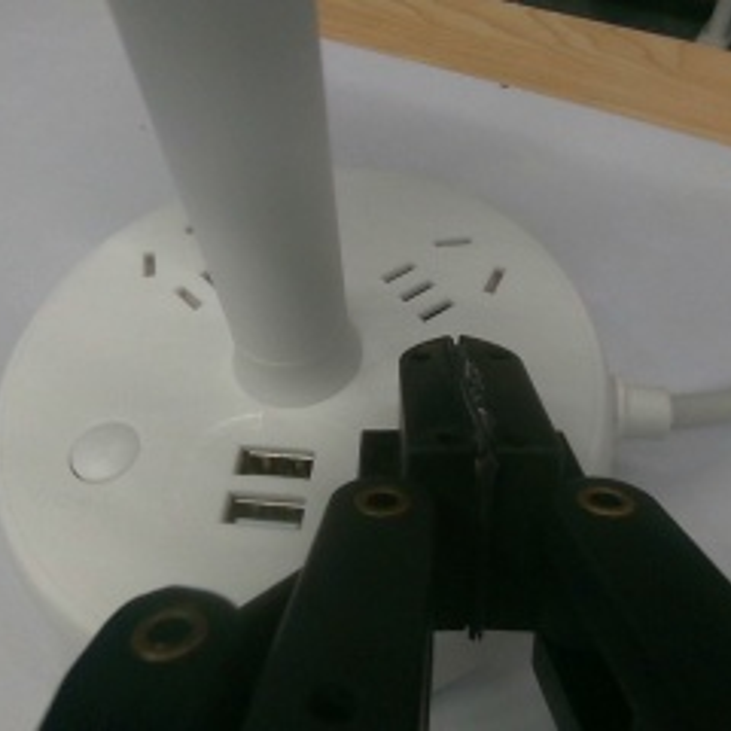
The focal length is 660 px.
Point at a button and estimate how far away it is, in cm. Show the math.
Pixel: (105, 452)
Opposite edges: (71, 453), (138, 453)
Span in pixels = 138 - 71 = 67 px
Physical span ~ 1.2 cm
Depth = focal length * physical span / span in pixels = 660 * 1.2 / 67 = 11.8 cm
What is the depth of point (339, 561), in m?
0.065
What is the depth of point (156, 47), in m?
0.070
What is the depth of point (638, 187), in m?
0.195
